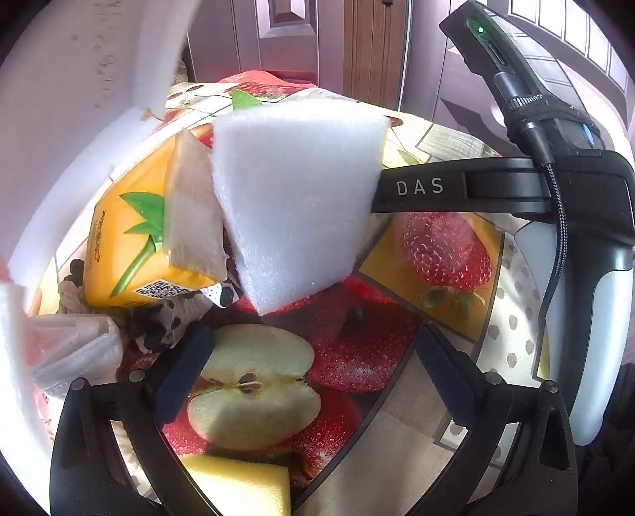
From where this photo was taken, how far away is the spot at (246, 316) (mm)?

117 millimetres

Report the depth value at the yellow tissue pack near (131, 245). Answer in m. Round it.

0.06 metres

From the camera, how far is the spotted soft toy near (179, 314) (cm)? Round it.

10 centimetres

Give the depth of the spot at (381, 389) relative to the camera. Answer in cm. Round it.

10 centimetres

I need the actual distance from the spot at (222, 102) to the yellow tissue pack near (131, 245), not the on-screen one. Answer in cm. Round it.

34 centimetres

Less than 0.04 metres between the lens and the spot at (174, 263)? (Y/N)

N

